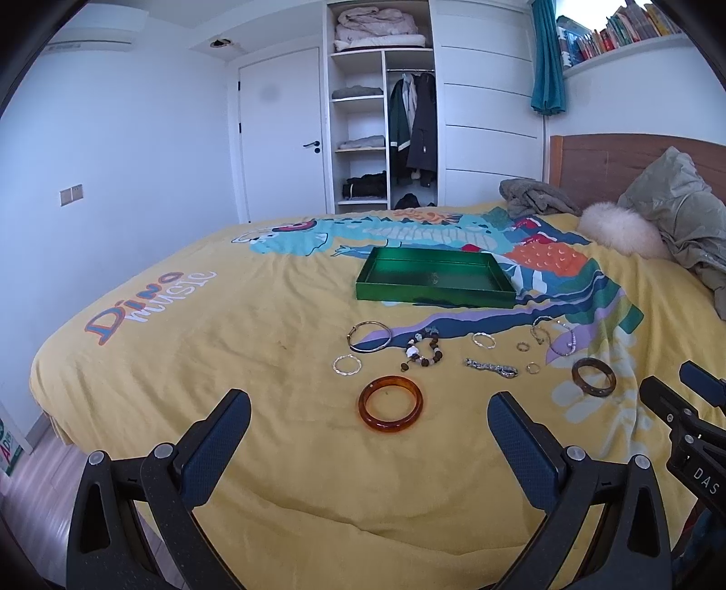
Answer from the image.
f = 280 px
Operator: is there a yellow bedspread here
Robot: yes
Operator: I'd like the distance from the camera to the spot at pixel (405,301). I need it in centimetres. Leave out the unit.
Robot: 51.1
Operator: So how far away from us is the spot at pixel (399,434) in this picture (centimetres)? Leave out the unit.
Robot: 27.6
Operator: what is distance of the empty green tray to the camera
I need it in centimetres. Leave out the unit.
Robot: 60.9
